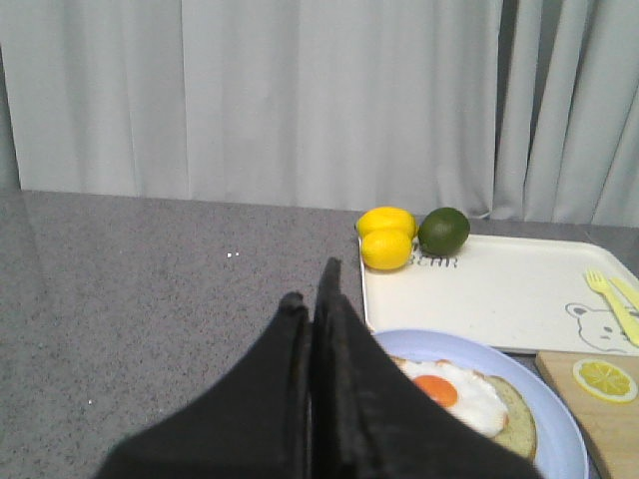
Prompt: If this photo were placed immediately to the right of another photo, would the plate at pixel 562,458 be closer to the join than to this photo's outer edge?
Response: no

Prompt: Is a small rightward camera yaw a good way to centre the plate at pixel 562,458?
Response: yes

